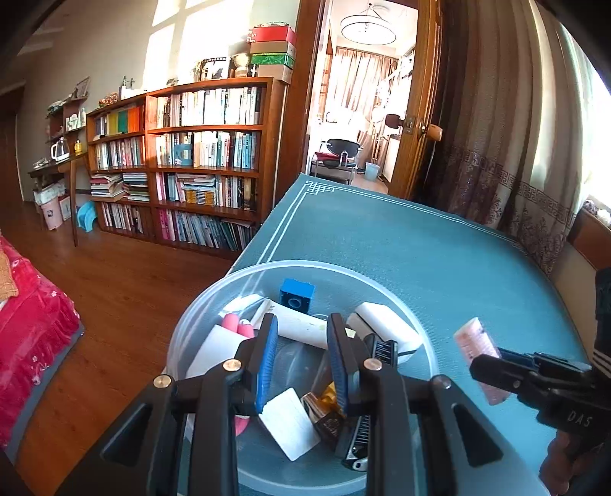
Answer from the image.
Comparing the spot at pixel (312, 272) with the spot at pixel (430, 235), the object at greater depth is the spot at pixel (430, 235).
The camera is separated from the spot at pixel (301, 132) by 1190 mm.
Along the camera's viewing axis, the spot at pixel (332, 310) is 250 mm out.
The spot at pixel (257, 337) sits 96 mm from the camera.
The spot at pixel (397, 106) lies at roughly 3221 mm from the camera.
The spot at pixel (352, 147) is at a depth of 2675 mm.
